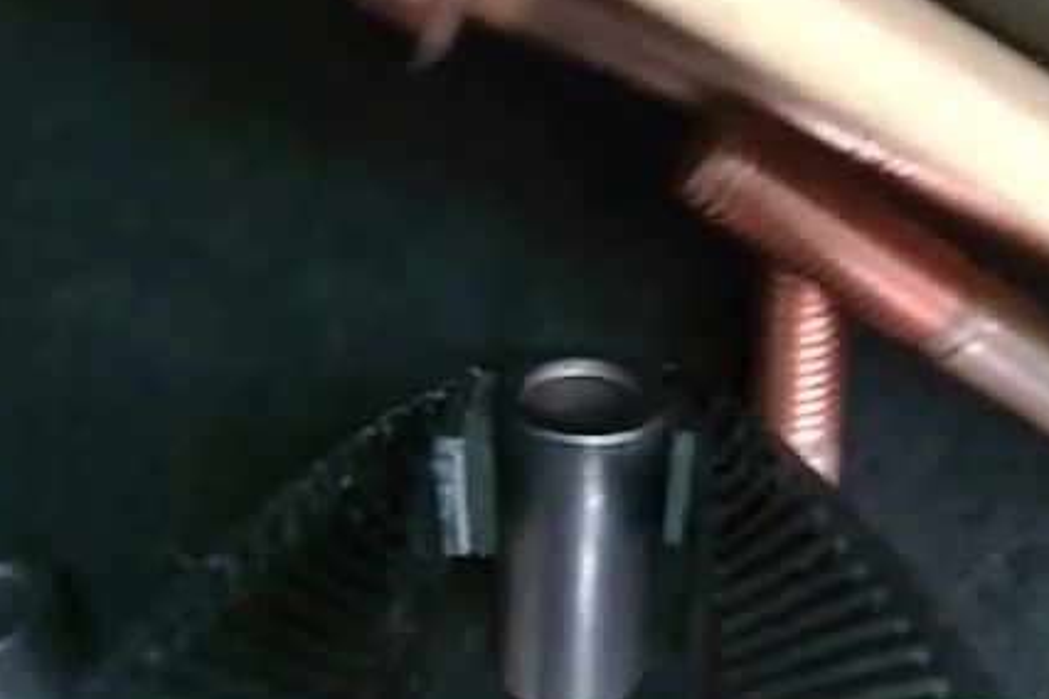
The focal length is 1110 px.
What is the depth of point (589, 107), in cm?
11.4
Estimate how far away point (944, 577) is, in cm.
13.3
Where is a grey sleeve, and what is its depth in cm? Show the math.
Location: (582, 530)
Opposite edges: (498, 536), (661, 536)
Apparent size = 661 - 498 = 163 px
Physical size ≈ 1.7 cm
Depth = focal length × physical size / apparent size = 1110 × 1.7 / 163 = 11.6 cm
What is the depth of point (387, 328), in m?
0.12
